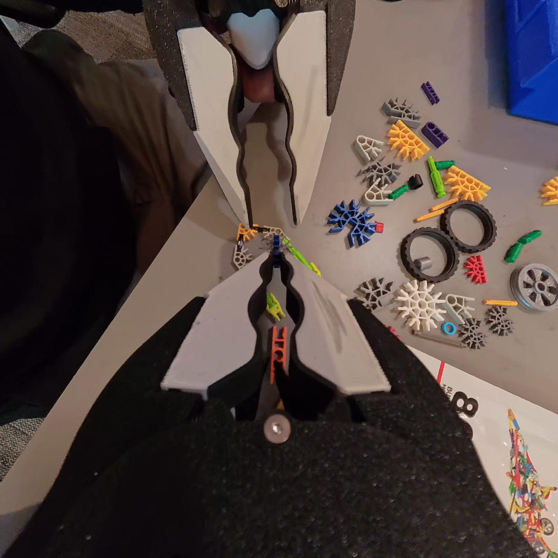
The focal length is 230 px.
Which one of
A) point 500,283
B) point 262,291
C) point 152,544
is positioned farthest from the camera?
point 500,283

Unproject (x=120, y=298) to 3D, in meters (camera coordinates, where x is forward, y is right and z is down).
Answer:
(0.246, -0.167, 0.021)

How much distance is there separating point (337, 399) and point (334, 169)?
0.19 meters

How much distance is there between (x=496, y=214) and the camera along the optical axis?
7.91 inches

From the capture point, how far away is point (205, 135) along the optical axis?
0.13 meters

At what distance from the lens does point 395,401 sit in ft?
0.20

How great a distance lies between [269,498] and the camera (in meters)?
0.04

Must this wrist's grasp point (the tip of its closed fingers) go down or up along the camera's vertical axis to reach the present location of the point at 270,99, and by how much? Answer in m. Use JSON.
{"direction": "up", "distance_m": 0.116}

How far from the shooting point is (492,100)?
22.5 cm

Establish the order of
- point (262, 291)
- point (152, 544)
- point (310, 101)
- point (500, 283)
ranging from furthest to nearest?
point (500, 283) > point (310, 101) > point (262, 291) > point (152, 544)

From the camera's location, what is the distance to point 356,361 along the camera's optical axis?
0.07m

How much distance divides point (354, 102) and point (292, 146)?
0.13m

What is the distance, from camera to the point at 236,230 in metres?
0.18

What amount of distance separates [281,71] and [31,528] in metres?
0.17

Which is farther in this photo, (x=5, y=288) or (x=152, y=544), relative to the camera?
(x=5, y=288)

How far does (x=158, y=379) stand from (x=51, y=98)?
10.50 inches

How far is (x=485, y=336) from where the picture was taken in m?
0.18

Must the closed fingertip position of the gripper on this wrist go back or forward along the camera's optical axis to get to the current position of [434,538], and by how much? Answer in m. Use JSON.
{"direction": "back", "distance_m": 0.115}

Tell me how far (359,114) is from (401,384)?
0.761ft

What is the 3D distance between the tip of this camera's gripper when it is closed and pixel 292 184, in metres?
0.04

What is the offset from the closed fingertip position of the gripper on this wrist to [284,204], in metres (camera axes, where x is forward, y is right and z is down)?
(0.035, 0.004, -0.045)

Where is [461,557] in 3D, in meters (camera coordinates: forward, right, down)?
(0.036, 0.028, 0.043)

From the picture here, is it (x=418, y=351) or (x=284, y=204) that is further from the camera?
(x=284, y=204)

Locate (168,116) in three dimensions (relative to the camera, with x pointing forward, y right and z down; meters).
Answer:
(0.297, -0.140, -0.206)

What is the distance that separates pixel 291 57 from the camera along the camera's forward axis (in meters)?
0.12

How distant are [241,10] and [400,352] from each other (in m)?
0.17

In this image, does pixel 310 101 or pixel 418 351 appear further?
pixel 418 351
